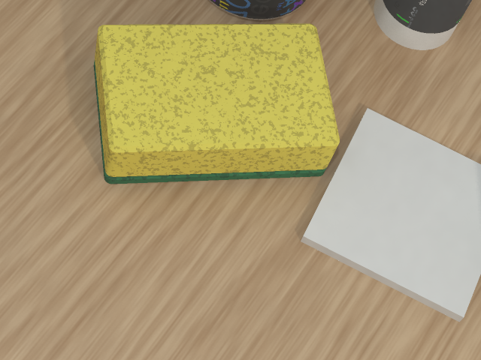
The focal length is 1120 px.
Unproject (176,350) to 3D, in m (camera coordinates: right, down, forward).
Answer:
(-0.028, 0.074, 0.486)

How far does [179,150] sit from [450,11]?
0.539 feet

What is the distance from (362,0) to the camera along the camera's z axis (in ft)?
1.970

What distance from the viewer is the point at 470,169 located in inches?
21.78

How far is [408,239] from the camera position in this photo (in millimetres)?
527

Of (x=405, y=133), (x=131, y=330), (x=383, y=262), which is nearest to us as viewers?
(x=131, y=330)

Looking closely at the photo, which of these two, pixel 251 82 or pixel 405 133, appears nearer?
pixel 251 82

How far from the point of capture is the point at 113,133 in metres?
0.495

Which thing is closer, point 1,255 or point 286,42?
point 1,255

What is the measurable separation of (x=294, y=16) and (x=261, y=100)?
0.087m

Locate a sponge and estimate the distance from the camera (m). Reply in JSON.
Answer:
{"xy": [213, 102], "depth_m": 0.513}

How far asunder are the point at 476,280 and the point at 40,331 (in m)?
0.202

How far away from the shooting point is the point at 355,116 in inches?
22.16

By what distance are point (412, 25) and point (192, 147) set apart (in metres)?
0.148

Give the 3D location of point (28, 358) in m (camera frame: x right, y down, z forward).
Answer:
(-0.090, 0.076, 0.472)

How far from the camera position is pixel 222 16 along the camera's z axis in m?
0.578

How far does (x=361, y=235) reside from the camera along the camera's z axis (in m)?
0.524

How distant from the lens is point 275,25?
54.0 cm
